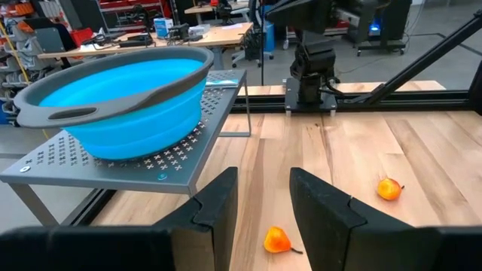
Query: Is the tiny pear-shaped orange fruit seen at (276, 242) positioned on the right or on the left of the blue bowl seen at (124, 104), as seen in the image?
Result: right
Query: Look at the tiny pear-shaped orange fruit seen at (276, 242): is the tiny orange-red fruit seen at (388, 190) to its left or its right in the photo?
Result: right
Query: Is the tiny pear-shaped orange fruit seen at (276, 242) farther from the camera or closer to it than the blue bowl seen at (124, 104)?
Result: farther
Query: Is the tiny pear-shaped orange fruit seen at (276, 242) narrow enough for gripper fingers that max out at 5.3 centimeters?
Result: yes
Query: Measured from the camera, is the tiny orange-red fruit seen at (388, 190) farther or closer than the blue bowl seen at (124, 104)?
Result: farther
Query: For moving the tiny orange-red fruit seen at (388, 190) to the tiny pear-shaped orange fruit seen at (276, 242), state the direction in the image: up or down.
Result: down
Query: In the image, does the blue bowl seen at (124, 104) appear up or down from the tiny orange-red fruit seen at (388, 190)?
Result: up
